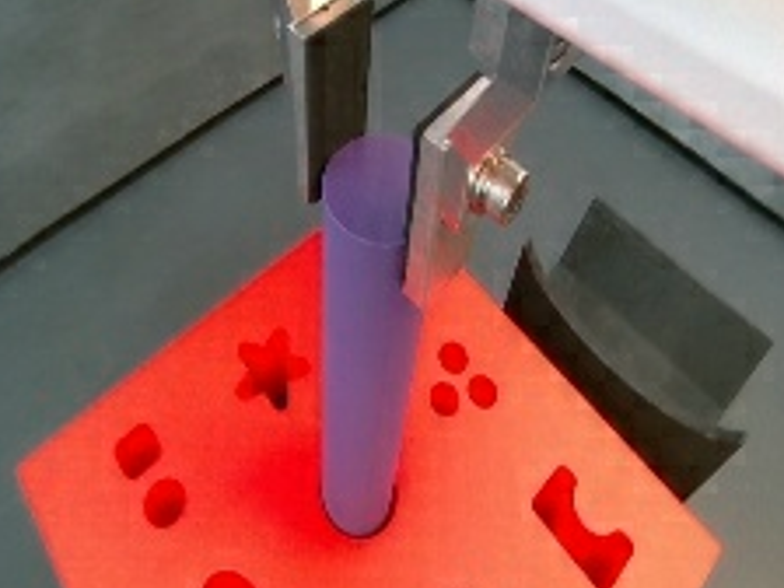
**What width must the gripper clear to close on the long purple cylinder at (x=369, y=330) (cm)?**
about 2.8 cm

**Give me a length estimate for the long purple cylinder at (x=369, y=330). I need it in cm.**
about 13.6 cm

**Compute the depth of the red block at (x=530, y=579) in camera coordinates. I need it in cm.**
about 23.0 cm

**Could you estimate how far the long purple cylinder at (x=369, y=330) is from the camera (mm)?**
about 153 mm

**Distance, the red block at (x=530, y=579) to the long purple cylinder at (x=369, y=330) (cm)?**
about 13.1 cm

